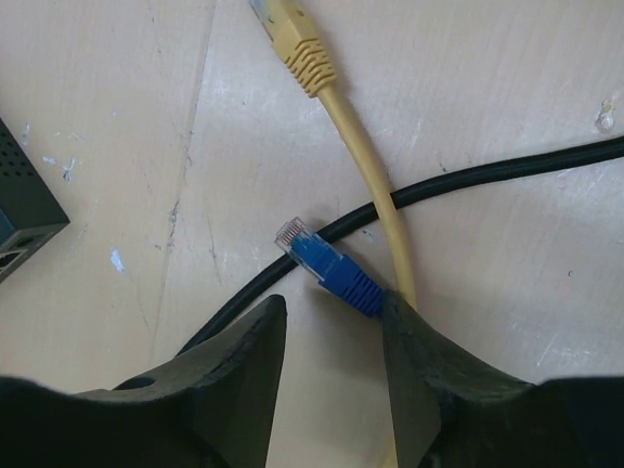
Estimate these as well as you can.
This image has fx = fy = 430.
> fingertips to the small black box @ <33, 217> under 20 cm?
Yes.
